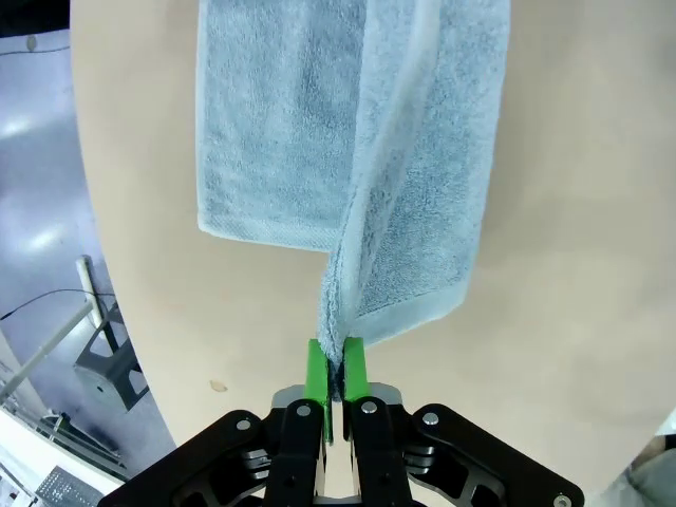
What depth does the camera see pixel <11, 285> at?
(A) 1.9 m (B) 3.7 m

A

which one closer to camera, pixel <70, 345> or pixel <339, 45>?
(A) pixel <339, 45> (B) pixel <70, 345>

A

How far from the camera would you say pixel <92, 322> is?
(A) 1.8 m (B) 0.9 m

A

How much distance separates the camera from pixel <36, 251>?
(A) 0.2 m (B) 0.9 m (C) 0.4 m (D) 1.7 m

D

